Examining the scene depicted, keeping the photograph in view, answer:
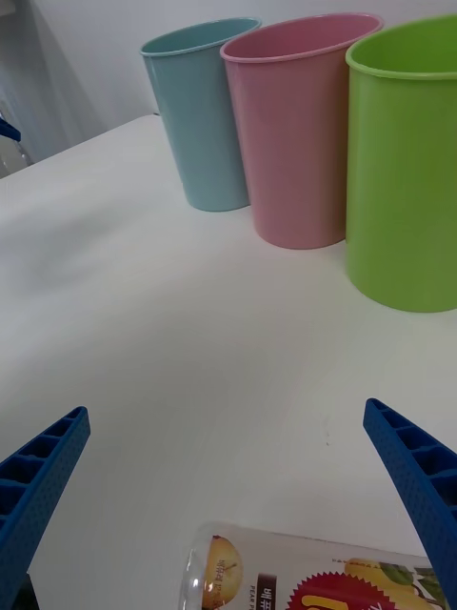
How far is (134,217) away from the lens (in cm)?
62.4

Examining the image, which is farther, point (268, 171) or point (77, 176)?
point (77, 176)

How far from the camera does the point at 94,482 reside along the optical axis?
0.320 m

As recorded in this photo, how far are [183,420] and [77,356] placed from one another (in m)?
0.160

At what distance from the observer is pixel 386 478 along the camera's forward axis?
281 mm

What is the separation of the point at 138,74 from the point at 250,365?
0.944m

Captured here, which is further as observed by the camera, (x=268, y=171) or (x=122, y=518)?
(x=268, y=171)

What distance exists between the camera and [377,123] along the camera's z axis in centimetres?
28.3

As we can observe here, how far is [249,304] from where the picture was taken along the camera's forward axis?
1.430ft

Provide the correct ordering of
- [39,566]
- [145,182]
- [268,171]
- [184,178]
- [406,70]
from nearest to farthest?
[39,566], [406,70], [268,171], [184,178], [145,182]

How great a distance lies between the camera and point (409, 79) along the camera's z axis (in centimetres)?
24.4

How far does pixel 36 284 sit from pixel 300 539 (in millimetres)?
485

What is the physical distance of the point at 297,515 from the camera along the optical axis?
27.5 cm

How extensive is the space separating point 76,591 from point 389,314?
36.4 centimetres

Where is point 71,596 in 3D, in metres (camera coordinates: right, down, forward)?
(-0.109, 0.206, 0.265)

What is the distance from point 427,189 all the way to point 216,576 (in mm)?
304

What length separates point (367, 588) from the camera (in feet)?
0.618

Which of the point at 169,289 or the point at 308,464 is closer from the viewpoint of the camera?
the point at 308,464

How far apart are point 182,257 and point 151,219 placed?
13.1 centimetres

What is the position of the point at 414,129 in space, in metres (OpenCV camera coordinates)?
(0.136, -0.128, 0.265)

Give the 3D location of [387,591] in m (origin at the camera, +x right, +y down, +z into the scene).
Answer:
(0.082, 0.142, 0.186)

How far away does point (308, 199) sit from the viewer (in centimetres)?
43.6

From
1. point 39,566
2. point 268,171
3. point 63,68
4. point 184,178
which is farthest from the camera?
point 63,68
